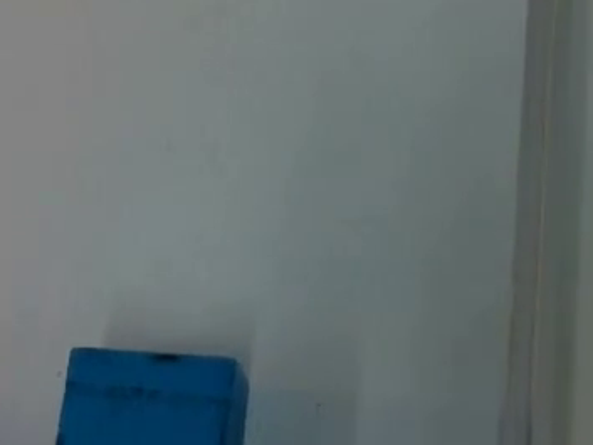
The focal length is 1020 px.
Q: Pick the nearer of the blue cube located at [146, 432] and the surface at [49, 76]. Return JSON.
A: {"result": "blue cube located at [146, 432]"}
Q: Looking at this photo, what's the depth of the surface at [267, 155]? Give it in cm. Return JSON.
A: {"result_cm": 38.2}
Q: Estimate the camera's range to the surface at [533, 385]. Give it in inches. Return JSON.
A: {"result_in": 13.7}
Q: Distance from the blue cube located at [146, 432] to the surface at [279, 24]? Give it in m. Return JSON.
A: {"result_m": 0.172}
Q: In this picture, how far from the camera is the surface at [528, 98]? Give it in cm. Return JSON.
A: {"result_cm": 38.3}
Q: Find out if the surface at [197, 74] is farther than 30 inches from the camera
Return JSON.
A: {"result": false}
